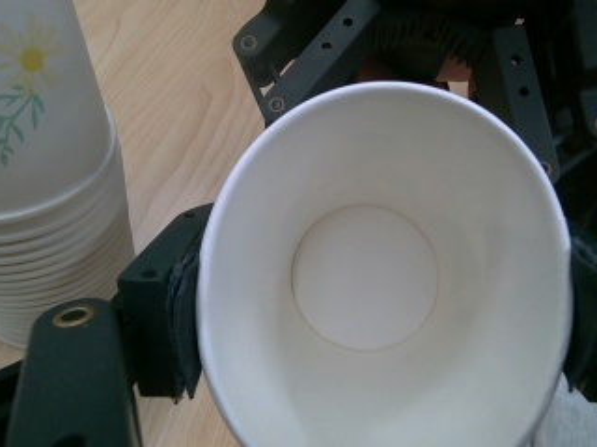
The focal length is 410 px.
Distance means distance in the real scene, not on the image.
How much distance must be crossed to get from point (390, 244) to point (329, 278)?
18mm

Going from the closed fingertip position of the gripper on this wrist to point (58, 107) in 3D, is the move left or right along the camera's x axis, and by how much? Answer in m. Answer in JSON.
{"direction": "left", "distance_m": 0.083}

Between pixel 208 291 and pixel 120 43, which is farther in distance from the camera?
pixel 120 43

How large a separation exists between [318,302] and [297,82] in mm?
64

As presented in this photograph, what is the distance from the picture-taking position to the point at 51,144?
0.119 m

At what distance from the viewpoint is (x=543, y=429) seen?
0.691 ft

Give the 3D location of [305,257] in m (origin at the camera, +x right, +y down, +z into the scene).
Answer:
(0.002, 0.009, 0.103)

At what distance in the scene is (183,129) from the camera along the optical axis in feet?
1.008

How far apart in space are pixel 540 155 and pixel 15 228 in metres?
0.157

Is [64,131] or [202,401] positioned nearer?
[64,131]

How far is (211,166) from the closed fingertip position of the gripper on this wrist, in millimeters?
202

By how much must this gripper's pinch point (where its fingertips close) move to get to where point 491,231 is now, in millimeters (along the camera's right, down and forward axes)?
(23, -6, -32)

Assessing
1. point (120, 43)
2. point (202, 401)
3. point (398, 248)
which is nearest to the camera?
point (398, 248)

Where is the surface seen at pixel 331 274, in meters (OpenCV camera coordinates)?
(0.009, 0.013, 0.103)

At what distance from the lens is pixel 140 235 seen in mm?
247

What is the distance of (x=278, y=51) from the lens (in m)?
0.127

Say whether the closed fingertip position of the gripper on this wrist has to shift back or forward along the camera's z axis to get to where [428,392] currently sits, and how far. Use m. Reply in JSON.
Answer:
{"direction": "back", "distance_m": 0.031}

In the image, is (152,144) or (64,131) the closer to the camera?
(64,131)

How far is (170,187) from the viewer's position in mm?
274

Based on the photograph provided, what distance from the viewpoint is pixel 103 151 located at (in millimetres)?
143

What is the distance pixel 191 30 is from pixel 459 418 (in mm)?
405

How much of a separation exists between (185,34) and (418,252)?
1.188ft

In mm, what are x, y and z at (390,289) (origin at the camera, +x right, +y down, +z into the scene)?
(24, 17, 102)

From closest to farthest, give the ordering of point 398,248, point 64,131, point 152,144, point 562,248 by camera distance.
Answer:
point 562,248
point 398,248
point 64,131
point 152,144

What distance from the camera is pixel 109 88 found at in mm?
316

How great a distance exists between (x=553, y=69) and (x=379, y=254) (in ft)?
0.276

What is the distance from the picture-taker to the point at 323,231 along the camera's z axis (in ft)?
0.338
